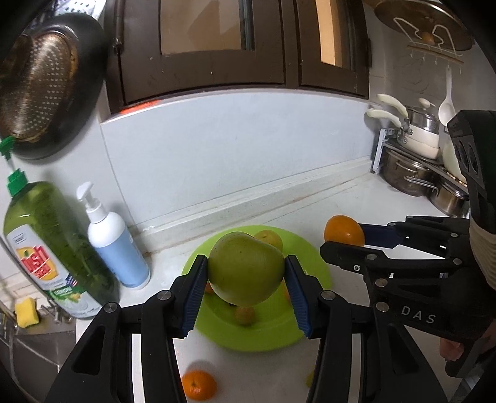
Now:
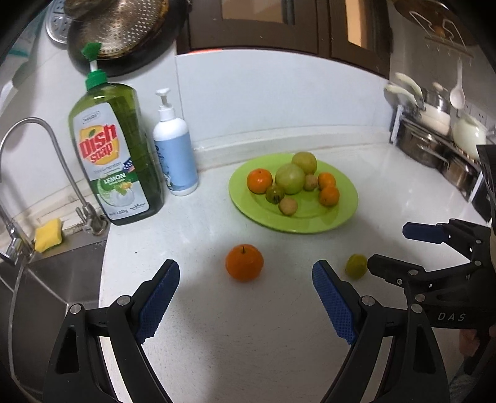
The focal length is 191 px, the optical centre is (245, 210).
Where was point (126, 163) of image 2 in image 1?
[68, 279]
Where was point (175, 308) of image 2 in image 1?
out of view
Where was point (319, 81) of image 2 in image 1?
[286, 123]
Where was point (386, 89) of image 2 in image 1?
[366, 115]
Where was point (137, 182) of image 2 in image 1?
[85, 292]
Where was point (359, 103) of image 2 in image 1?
[336, 138]
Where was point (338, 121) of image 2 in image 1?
[311, 165]
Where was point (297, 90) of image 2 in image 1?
[258, 141]
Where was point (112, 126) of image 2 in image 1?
[40, 248]
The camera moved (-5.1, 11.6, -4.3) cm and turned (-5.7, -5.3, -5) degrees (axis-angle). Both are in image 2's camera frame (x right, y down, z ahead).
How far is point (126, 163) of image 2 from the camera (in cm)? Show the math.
In image 1: (68, 279)
Lens distortion: too large to triangulate
Depth by eye ≈ 22.0 cm
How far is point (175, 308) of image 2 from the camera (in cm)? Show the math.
In image 1: out of view, so can't triangulate
Depth by eye ≈ 17.9 cm
